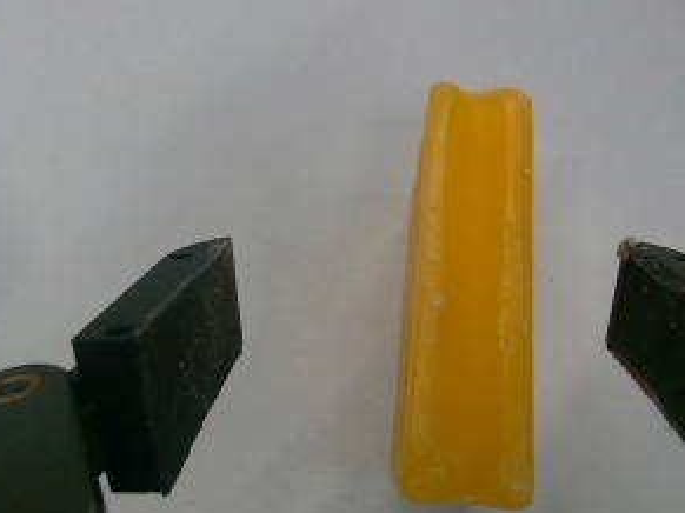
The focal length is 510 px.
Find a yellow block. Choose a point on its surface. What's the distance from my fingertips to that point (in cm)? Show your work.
Where the fingertips would meet: pixel (415, 260), depth ≈ 10.8 cm
Yellow block: pixel (464, 450), depth ≈ 11.2 cm
Forward = object depth − fingertip depth = 11.2 − 10.8 = 0.4 cm
Right of the fingertips ≈ 1.1 cm
Down from the fingertips ≈ 4.2 cm
Distance = √(forward² + right² + down²) = √(0.4² + 1.1² + 4.2²) = 4.4 cm
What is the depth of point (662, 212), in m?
0.206
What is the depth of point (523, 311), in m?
0.122
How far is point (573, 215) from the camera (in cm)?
20.4
